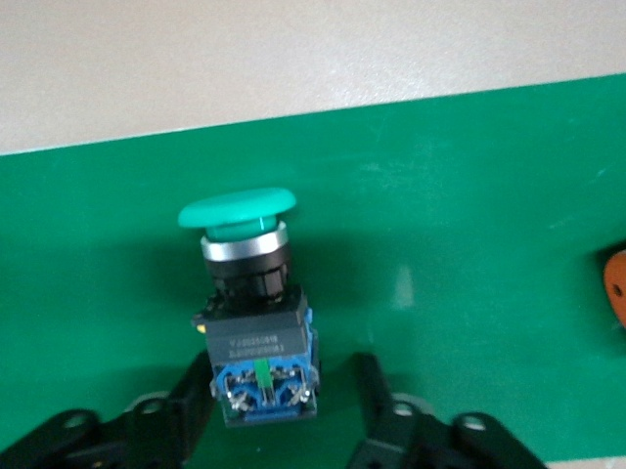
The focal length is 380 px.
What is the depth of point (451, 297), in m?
0.144
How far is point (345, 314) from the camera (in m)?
0.146
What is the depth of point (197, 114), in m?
0.208
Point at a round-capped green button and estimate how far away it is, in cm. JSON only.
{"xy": [238, 215], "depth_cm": 11.9}
